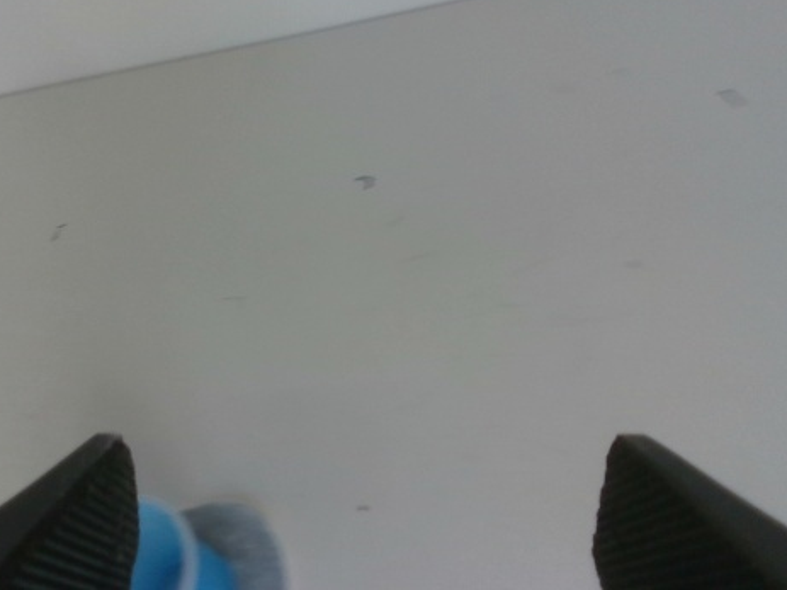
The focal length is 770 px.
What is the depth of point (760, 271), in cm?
37.7
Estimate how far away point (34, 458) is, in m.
0.458
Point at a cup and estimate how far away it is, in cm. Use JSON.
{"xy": [160, 548], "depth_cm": 35.5}
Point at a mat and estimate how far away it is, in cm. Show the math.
Location: (238, 539)
Endpoints: (224, 556), (269, 529)
Size in the image = √((269 - 224)² + (556 - 529)²) = 52 px
Actual size ≈ 2.6 cm
Depth = focal length · actual size / size in the image = 770 · 2.6 / 52 = 38.5 cm
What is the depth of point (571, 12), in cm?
49.2
